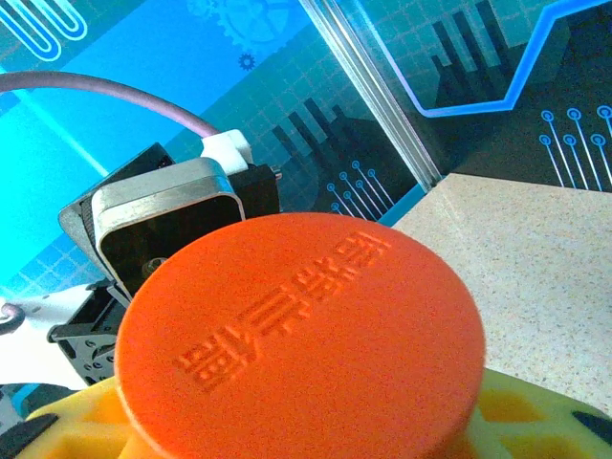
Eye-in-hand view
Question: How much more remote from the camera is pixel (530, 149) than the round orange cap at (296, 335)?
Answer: Just about 50.3cm.

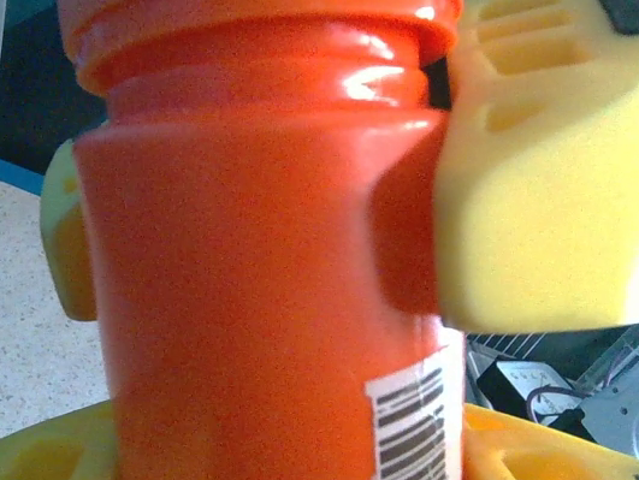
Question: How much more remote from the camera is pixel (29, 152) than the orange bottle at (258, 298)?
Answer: Just about 59.5cm.

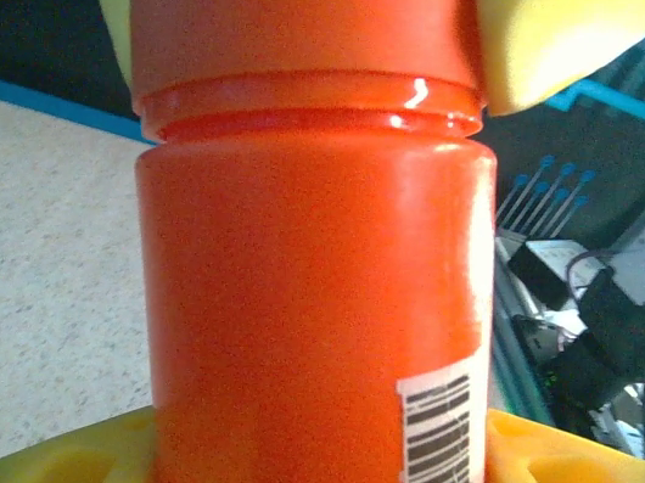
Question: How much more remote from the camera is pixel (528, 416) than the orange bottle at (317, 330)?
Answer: Just about 40.9cm.

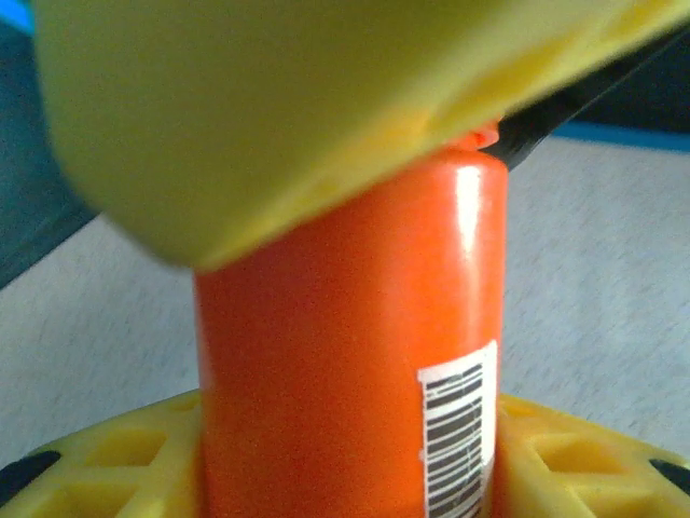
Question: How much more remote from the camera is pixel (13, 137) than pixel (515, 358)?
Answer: Just about 7.2cm.

